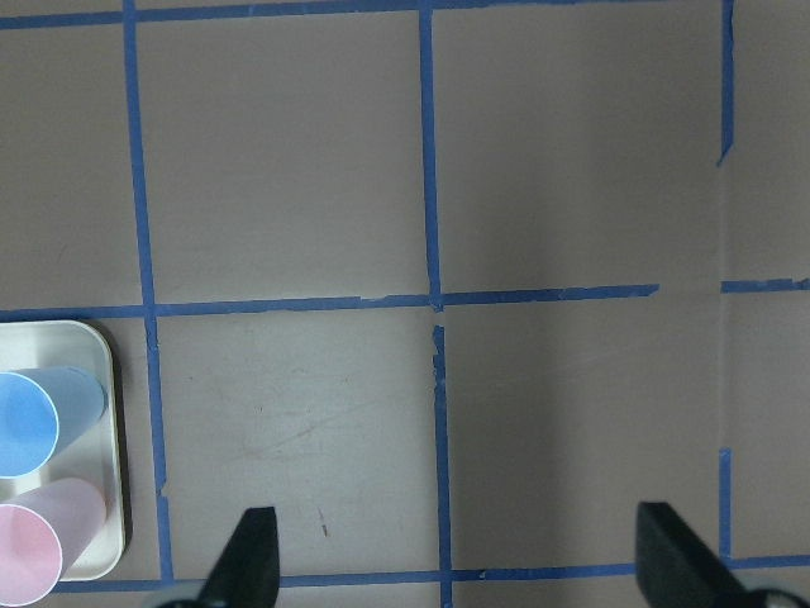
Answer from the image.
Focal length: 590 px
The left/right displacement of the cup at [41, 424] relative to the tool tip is 31.5cm left.
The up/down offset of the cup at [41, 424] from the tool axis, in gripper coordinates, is 7.5cm down.
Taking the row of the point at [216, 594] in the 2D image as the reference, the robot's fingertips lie above it.
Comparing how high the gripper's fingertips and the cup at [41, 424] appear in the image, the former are lower.
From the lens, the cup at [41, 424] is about 47.9cm away.
